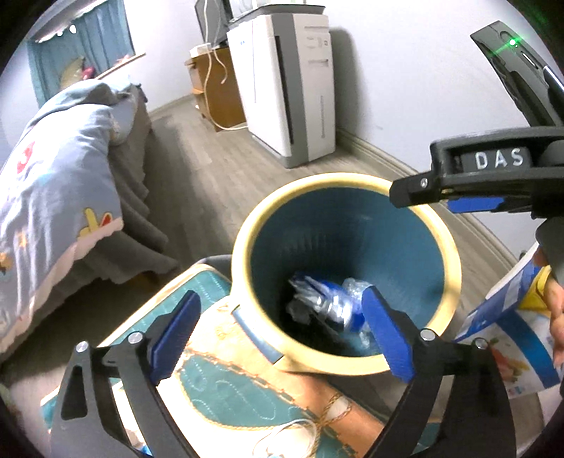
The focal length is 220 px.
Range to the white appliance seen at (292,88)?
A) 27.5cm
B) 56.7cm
B)
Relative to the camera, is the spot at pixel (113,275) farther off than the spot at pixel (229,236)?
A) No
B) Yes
A)
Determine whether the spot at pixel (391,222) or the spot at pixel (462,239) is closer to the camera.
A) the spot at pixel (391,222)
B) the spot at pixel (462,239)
A)
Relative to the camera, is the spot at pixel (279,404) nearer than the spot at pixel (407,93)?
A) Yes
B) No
A)
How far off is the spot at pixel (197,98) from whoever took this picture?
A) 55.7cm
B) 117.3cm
B)
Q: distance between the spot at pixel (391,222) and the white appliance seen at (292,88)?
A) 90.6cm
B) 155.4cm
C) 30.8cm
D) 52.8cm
D)
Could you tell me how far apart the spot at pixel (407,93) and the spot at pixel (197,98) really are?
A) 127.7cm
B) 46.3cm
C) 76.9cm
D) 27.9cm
A)
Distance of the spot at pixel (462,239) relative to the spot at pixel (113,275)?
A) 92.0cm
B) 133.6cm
A)
